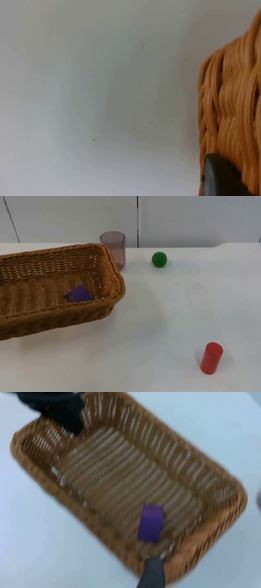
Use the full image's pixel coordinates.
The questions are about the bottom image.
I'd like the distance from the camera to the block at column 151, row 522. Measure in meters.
0.463
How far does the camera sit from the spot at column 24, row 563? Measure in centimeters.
47.1
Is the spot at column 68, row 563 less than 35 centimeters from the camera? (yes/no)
no
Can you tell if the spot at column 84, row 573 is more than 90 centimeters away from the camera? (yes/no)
no
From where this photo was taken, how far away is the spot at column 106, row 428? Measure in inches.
23.4
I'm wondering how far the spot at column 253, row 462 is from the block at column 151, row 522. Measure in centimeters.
26.8
